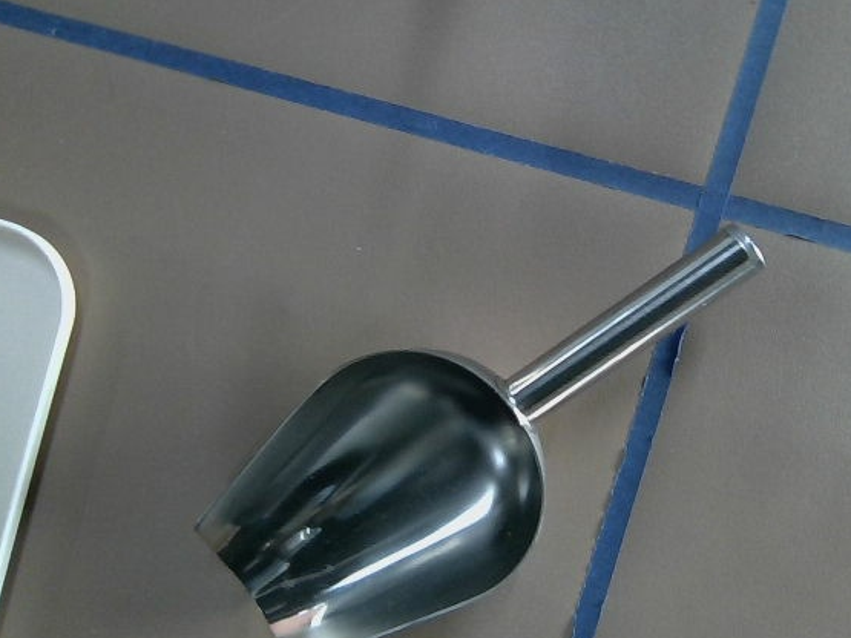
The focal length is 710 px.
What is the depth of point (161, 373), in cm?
30.4
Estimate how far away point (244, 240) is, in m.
0.300
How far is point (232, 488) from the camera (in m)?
0.281
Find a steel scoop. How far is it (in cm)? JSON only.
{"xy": [387, 506], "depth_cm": 27.4}
